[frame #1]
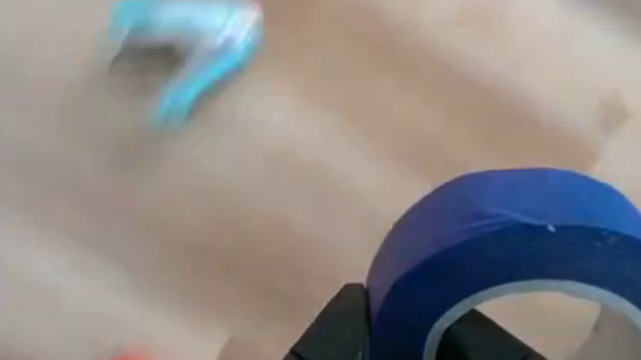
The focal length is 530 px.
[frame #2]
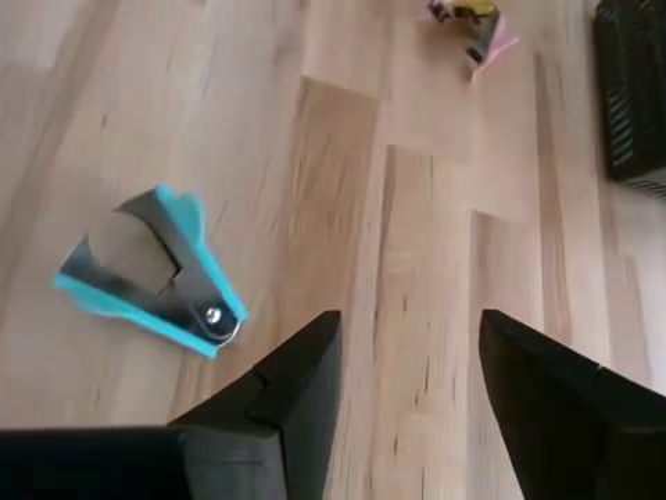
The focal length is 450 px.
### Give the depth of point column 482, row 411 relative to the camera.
195 mm

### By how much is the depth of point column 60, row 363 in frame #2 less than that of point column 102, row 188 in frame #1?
77 mm

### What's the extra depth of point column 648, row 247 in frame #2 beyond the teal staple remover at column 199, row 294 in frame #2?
92 mm

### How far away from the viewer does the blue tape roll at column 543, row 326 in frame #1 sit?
250 mm

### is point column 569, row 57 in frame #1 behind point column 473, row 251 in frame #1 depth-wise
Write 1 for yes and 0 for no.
1

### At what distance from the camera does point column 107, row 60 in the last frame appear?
178 mm

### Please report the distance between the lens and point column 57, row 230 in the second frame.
160 mm

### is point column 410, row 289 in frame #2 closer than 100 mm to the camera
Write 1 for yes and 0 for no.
0

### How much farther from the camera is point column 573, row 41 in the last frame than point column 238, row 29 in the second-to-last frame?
36 mm

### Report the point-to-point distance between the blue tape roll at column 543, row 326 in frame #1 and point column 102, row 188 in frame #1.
216 mm

